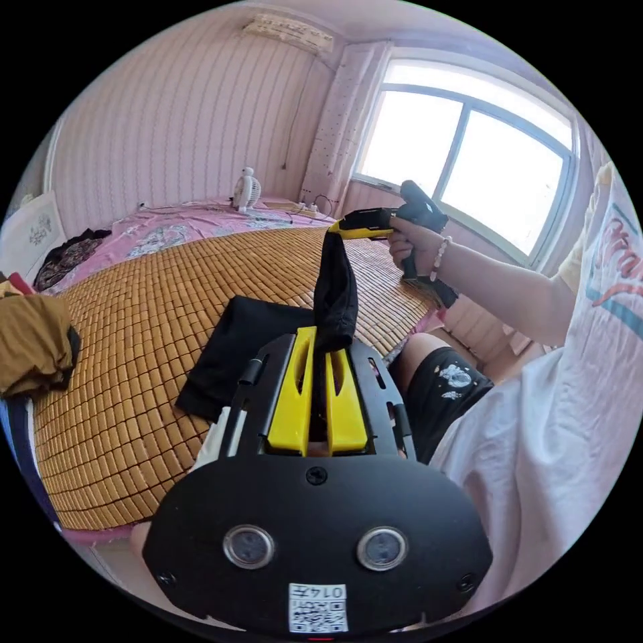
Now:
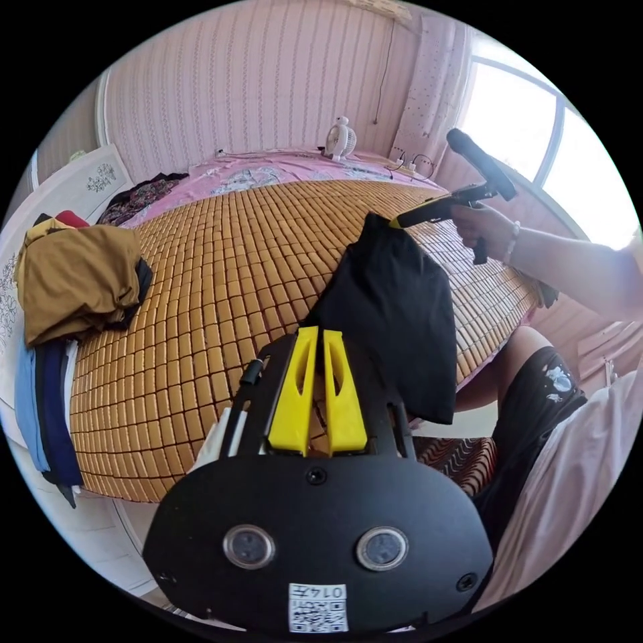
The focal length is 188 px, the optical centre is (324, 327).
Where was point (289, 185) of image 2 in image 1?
[192, 245]
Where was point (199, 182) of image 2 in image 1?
[119, 242]
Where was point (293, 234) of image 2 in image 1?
[187, 295]
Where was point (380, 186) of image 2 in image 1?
[276, 233]
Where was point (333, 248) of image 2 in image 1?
[219, 303]
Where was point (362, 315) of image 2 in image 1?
[234, 359]
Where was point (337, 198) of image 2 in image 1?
[232, 253]
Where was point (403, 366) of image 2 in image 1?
hidden
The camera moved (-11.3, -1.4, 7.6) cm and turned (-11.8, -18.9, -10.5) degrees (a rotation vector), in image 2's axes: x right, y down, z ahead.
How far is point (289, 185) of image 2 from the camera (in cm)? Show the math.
In image 1: (192, 245)
Lens distortion: too large to triangulate
Depth ≈ 57.0 cm
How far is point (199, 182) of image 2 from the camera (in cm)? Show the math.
In image 1: (119, 242)
Lens distortion: too large to triangulate
Depth ≈ 62.6 cm
